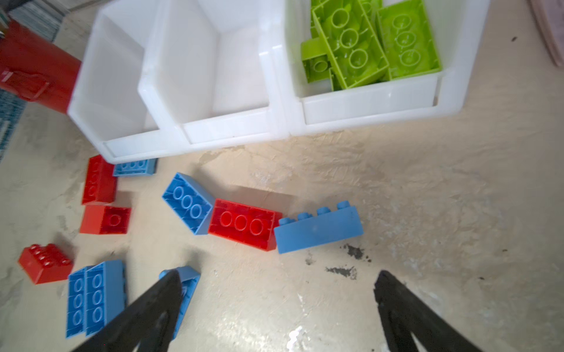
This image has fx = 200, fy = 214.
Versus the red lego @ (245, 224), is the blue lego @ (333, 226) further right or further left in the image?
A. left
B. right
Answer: B
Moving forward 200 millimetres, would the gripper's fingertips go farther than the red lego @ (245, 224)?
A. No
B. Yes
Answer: B
